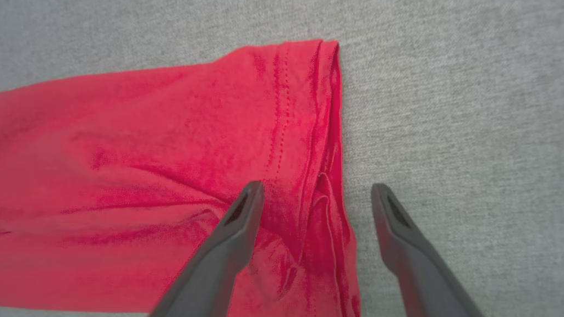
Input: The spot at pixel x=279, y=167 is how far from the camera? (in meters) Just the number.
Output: 0.120
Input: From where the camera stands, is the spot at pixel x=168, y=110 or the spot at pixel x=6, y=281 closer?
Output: spot at pixel x=168, y=110
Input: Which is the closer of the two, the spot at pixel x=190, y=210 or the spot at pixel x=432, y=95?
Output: spot at pixel x=432, y=95
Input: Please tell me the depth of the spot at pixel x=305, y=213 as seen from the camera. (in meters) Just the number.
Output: 0.116
